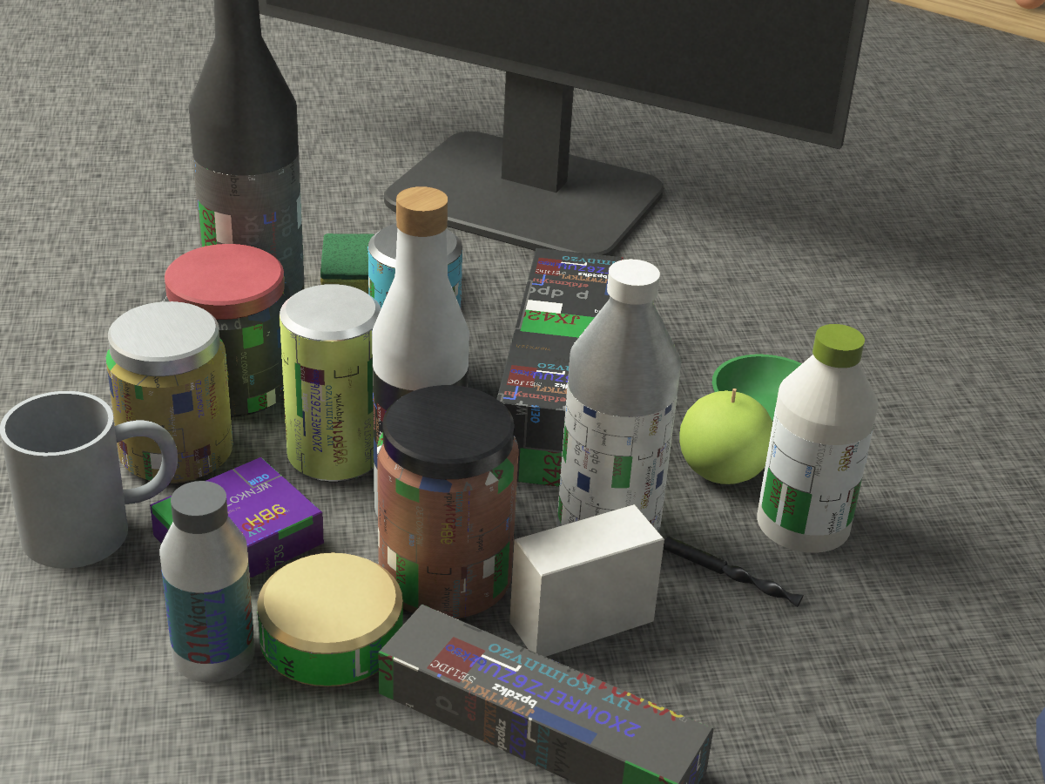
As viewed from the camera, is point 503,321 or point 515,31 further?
point 515,31

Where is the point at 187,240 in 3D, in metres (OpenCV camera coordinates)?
(-0.284, -0.128, 1.296)

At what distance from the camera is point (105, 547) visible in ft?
3.155

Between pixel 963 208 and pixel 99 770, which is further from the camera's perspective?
pixel 963 208

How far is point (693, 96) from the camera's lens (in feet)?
4.126

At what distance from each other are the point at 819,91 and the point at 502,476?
500 millimetres

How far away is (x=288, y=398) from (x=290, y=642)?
0.201 m

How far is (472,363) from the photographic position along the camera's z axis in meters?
1.164

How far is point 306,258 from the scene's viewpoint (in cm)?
128.1

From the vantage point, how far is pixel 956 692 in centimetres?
90.3

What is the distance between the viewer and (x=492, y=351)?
1179mm

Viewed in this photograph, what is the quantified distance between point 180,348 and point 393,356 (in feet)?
0.499

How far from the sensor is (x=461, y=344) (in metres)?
0.932

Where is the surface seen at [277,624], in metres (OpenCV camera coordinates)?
(-0.141, 0.133, 0.875)

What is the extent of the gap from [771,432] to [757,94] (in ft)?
1.097

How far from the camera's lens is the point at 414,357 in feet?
3.013

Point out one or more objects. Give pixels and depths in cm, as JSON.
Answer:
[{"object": "box", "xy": [585, 580], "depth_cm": 89.0}, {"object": "bottle", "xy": [206, 586], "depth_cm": 84.1}]

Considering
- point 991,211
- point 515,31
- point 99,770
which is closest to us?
point 99,770
